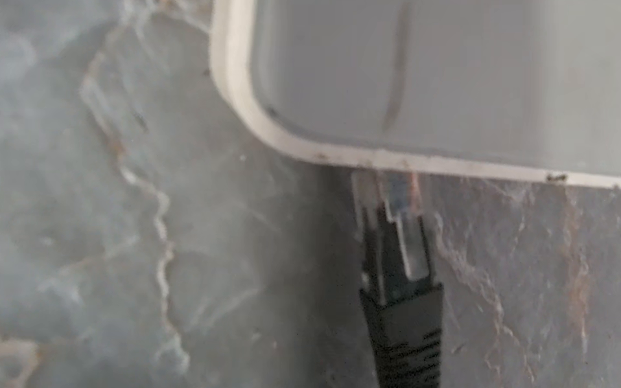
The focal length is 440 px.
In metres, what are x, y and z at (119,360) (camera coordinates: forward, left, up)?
(0.080, 0.029, -0.025)

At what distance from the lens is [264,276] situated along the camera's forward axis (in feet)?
0.28

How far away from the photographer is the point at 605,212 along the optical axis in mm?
114

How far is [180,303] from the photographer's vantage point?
0.08m

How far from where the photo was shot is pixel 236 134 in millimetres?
75

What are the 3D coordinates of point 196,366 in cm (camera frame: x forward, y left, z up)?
(8.5, 1.9, -2.8)

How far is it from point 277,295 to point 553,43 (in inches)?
2.64

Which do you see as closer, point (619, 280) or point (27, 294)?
point (27, 294)

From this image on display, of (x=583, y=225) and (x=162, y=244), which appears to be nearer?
(x=162, y=244)

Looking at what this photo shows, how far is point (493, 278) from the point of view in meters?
0.10

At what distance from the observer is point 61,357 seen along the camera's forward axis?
0.08 meters

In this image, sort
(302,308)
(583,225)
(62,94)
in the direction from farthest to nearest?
(583,225), (302,308), (62,94)

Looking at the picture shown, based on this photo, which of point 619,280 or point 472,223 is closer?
point 472,223

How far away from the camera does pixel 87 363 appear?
0.258ft

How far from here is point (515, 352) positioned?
11.6cm

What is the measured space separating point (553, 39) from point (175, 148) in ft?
0.22

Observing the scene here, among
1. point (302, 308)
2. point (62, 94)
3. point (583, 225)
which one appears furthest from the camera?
point (583, 225)

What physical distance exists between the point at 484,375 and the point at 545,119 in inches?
2.82

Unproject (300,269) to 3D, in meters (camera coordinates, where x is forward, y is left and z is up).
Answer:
(0.086, 0.001, -0.013)

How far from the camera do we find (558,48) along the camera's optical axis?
2.79 inches

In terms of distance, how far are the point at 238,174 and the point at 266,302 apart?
0.078ft

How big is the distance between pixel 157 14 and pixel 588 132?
0.255ft
